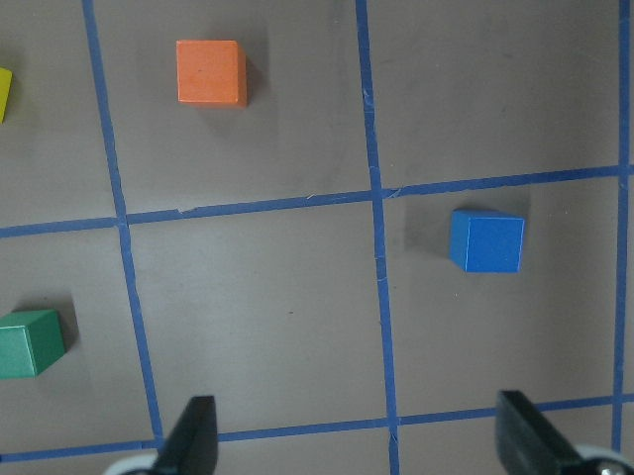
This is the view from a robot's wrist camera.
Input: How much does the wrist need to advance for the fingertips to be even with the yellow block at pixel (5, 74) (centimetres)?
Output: 26.6cm
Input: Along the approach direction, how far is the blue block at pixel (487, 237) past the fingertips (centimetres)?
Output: 24.2cm
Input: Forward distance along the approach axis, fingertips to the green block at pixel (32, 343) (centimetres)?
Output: 24.9cm
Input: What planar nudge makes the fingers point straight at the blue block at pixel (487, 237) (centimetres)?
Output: 13.3cm to the right, 3.1cm up
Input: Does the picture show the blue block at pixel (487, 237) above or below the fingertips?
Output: above
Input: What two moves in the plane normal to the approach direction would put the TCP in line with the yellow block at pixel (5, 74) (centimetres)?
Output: 29.1cm to the left, 17.4cm up
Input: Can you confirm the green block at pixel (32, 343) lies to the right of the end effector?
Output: no
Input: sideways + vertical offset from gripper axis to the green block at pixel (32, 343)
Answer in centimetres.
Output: 27.2cm to the left, 6.7cm down
